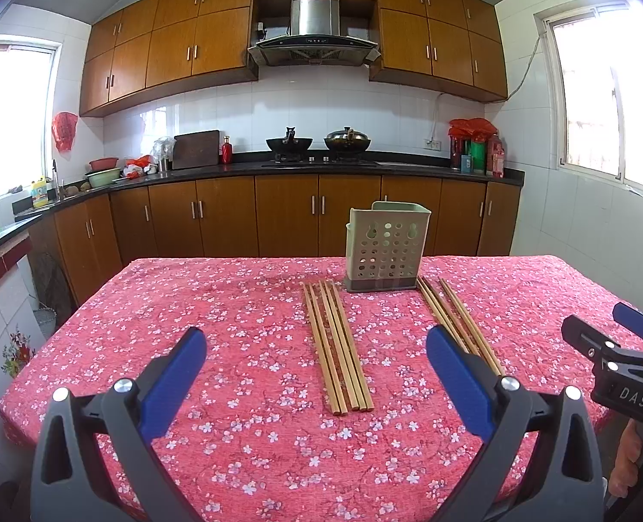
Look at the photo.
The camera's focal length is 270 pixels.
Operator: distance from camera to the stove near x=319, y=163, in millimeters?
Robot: 1537mm from the camera.
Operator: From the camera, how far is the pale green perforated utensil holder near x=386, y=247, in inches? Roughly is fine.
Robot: About 16in from the camera.
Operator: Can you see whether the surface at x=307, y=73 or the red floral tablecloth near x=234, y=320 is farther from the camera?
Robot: The surface at x=307, y=73.
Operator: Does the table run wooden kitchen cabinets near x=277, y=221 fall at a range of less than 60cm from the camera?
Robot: no
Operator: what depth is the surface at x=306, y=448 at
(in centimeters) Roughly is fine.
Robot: About 18cm from the camera.
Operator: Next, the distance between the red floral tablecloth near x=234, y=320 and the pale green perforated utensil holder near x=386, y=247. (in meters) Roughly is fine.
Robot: Close to 0.26m.
